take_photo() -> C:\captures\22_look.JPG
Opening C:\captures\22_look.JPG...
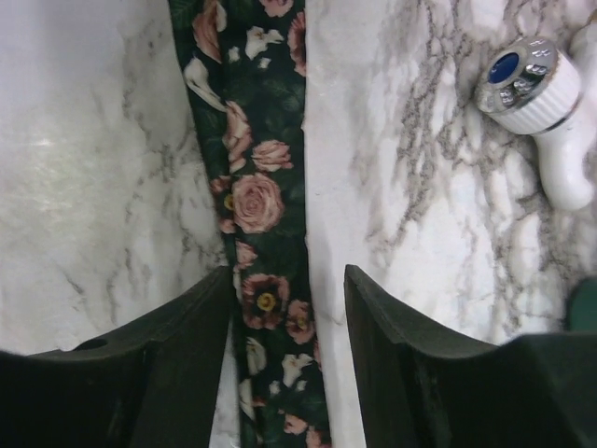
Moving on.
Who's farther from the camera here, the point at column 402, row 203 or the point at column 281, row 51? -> the point at column 402, row 203
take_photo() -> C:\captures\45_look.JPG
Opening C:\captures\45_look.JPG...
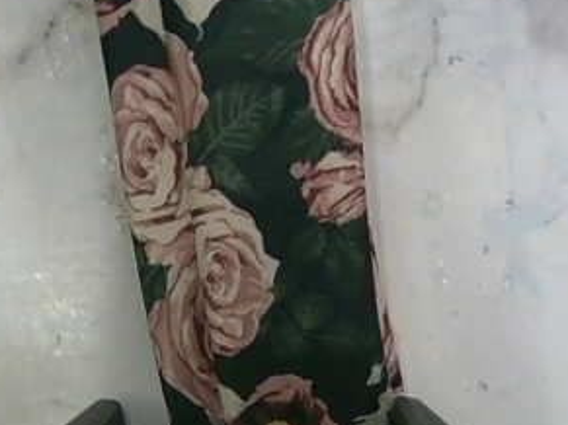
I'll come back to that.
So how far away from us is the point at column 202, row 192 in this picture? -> 14.1 cm
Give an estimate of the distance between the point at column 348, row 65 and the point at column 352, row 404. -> 6.3 cm
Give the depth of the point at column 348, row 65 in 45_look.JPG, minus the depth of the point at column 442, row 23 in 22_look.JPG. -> -4.2 cm
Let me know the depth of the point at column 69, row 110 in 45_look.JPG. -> 14.5 cm
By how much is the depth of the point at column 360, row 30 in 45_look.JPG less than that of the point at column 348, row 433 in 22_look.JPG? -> 2.8 cm
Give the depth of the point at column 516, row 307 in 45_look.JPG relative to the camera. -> 15.2 cm
